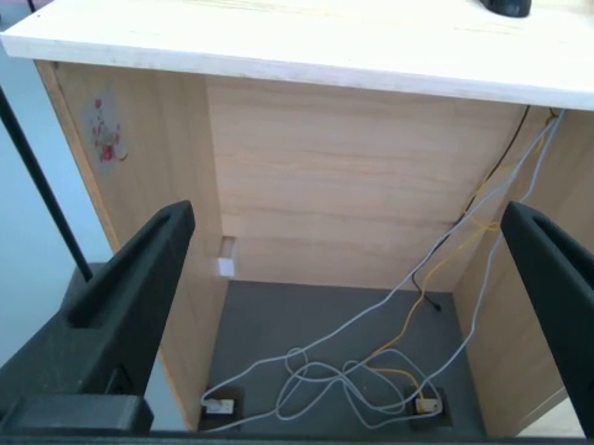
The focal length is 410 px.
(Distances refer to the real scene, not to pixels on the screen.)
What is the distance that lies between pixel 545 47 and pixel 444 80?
5.58 inches

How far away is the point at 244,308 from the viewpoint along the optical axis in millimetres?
1241

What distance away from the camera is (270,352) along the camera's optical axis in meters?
1.155

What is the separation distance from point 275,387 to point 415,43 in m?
0.952

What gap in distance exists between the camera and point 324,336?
3.903ft

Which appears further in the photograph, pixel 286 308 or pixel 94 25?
pixel 286 308

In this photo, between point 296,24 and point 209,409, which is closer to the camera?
point 296,24

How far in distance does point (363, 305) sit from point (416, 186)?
16.91 inches

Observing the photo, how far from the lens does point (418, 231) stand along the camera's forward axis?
112.5 cm

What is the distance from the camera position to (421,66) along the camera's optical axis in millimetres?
334

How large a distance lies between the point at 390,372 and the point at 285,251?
17.42 inches

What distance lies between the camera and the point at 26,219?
56.85 inches

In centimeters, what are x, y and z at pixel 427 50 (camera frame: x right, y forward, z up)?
(11.3, 35.9, 14.9)

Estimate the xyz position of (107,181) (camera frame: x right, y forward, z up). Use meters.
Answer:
(-0.207, 0.474, 0.045)

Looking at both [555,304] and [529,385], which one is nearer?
[555,304]

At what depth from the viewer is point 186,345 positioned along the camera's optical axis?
853mm

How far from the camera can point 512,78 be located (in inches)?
13.01

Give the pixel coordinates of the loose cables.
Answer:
(347, 377)
